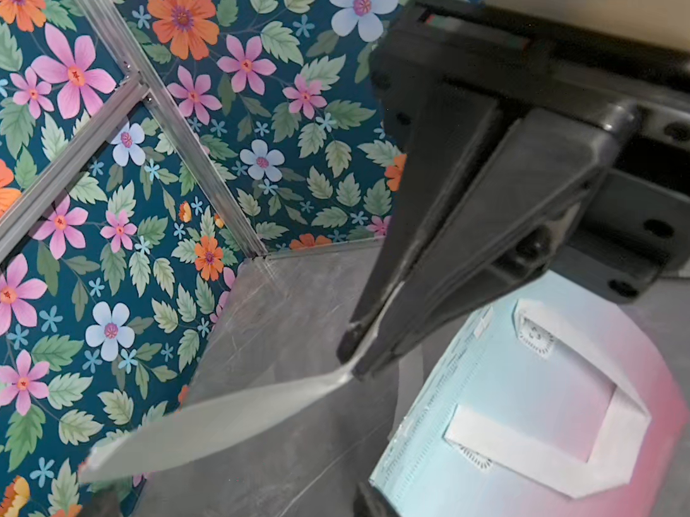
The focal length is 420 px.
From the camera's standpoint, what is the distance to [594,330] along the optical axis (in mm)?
395

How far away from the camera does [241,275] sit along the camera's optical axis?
90.0cm

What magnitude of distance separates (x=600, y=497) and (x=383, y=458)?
0.178 metres

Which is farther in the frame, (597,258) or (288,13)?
(288,13)

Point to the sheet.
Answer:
(214, 425)

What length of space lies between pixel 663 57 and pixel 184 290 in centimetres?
75.7

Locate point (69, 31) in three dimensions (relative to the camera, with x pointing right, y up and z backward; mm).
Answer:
(-430, 337, -590)

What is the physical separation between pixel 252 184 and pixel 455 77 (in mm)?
757

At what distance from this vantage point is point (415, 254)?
0.128 metres

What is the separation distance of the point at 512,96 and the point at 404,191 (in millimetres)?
34

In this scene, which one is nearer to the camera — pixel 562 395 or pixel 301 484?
pixel 562 395

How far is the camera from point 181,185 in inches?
30.93

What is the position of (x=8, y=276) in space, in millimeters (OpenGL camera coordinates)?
(-442, -22, -472)

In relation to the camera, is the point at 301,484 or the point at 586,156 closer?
the point at 586,156

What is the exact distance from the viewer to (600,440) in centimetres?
37.0

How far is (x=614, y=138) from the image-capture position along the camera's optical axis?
117mm

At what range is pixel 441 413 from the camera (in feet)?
1.056

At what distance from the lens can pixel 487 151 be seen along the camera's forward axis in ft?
0.429
